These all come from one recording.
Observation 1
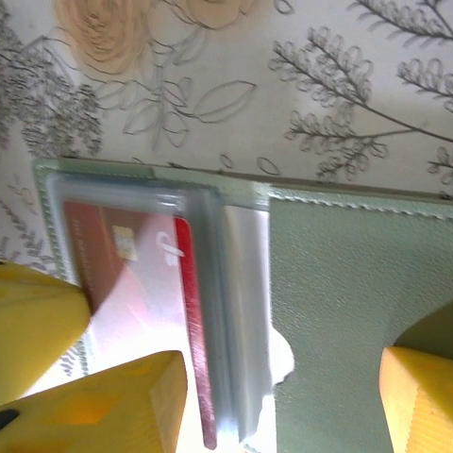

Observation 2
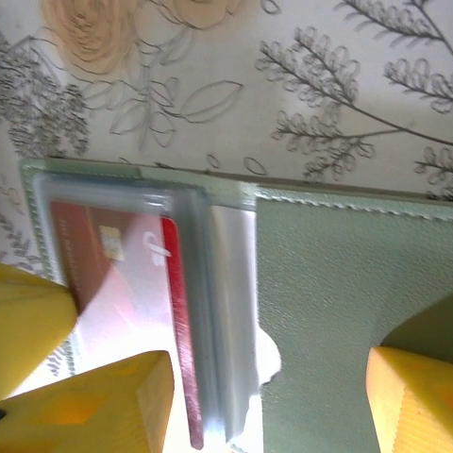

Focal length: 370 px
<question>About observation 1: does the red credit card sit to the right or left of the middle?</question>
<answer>Left</answer>
